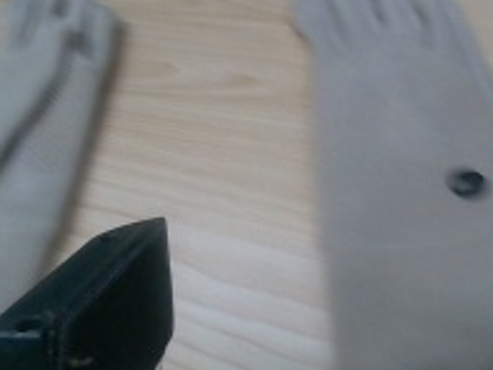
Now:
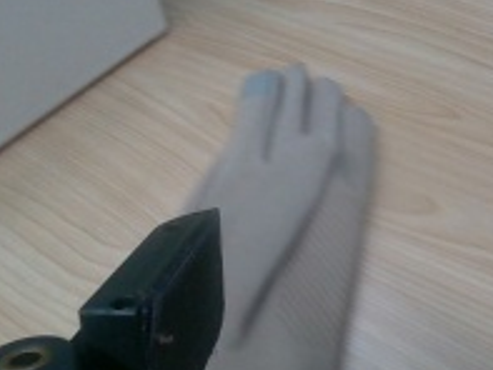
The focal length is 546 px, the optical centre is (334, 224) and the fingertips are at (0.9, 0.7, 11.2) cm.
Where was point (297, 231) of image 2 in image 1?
[42, 98]
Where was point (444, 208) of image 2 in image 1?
[180, 68]
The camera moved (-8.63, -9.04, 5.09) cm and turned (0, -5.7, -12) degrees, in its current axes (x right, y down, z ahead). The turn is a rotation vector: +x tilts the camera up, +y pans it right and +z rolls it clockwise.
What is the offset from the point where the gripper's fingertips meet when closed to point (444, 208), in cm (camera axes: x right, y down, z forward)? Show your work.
In image 1: (180, 68)
Lens distortion: small
Corrected for the turn = (180, 68) rotated by (0, 5.7, 12) degrees = (272, 49)
Disparity in x = 272 - 444 = -172 px
Pixels from centre = 272 - 334 = -62 px
Depth = (focal length × move right - pixels from centre × move ahead) / disparity = (546 × (-8.63) - (-62) × 5.09) / (-172) = (-4711.98 - (-315.58)) / (-172) = -4396.4 / (-172) = 25.6 cm
Right of the camera = (x - centre x) × depth / focal length = (444 - 334) × 25.6 / 546 = 5.2 cm
Down from the camera = (y - centre y) × depth / focal length = (208 - 224) × 25.6 / 546 = -0.8 cm
From the fingertips = (right, down, depth) - fingertips = (5.2, -0.8, 25.6) - (0.9, 0.7, 11.2) = (4.3, -1.5, 14.4) cm
Between the fingers? no
